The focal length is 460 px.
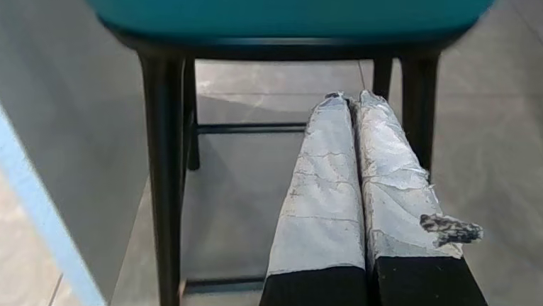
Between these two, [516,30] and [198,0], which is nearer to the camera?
[198,0]

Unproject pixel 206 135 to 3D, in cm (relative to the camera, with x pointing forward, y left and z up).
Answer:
(107.9, 14.7, 4.0)

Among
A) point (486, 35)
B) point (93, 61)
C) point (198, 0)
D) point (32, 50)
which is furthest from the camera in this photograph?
point (486, 35)

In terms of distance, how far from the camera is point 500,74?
48.56 inches

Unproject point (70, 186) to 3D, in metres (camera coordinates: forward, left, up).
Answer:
(0.653, 0.272, -0.045)

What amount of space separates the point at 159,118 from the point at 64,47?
0.785 feet

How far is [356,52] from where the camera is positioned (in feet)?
1.256

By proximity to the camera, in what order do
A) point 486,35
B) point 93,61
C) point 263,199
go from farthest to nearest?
point 486,35
point 263,199
point 93,61

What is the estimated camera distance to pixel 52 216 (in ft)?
2.031

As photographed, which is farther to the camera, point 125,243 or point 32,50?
point 125,243

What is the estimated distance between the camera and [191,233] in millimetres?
890

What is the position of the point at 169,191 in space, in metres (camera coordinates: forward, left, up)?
(0.548, 0.116, -0.044)

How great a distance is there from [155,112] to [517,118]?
96.6cm

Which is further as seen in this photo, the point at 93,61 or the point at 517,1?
the point at 517,1

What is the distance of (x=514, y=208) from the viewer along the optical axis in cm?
91.1

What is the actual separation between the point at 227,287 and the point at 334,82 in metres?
0.702

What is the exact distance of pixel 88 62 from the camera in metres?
0.701

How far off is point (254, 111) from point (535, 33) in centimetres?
96.2

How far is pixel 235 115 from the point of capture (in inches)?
44.53

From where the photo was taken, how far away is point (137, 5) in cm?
34.9

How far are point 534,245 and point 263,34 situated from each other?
2.467 ft

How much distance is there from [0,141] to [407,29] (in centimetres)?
44.7

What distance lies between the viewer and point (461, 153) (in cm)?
102.3
